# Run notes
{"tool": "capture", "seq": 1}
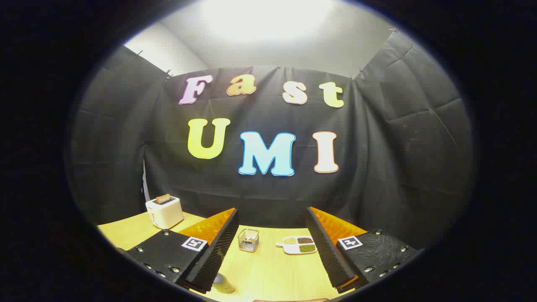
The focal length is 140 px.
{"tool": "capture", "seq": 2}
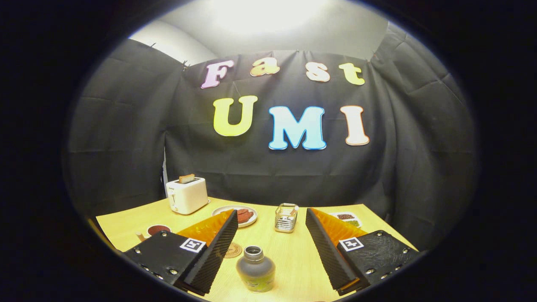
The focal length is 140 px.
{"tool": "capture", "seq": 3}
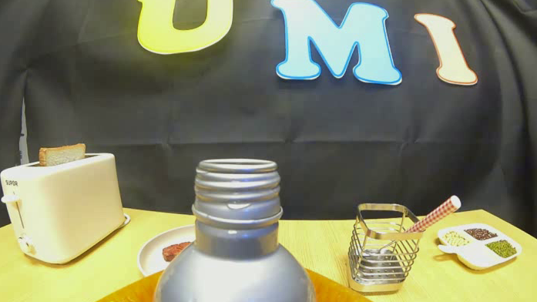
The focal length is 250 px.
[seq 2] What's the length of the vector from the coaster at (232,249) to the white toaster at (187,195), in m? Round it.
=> 0.35 m
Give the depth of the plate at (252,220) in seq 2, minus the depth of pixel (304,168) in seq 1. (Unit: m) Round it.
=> -0.33 m
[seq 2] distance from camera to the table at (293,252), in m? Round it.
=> 0.29 m
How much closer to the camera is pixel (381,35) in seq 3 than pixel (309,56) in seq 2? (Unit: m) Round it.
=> 0.25 m
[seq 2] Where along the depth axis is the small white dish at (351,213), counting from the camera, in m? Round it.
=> 0.48 m
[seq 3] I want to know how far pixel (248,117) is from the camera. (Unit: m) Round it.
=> 0.58 m
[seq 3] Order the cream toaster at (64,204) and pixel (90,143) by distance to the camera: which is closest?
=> the cream toaster at (64,204)
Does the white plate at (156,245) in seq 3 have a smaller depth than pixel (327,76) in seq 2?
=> yes
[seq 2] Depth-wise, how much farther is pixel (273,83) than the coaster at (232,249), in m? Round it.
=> 0.54 m
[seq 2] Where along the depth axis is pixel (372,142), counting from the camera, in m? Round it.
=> 0.68 m
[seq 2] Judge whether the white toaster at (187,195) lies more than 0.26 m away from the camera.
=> yes
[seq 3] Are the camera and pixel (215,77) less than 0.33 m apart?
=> no
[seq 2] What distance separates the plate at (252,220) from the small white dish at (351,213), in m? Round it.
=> 0.43 m
